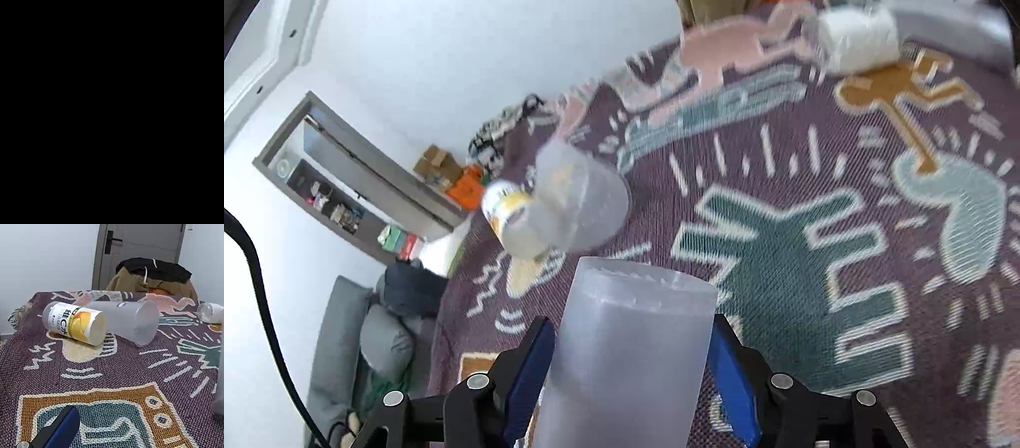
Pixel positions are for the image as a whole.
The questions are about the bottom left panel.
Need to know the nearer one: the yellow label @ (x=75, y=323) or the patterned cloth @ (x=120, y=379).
The patterned cloth, I think.

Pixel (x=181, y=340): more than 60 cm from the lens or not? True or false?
false

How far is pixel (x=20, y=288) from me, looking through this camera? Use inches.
63.3 in, roughly.

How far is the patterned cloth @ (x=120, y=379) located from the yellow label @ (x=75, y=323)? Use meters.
roughly 0.128 m

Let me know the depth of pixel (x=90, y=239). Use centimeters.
Close to 156.6 cm.

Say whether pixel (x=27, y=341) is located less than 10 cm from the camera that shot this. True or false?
false

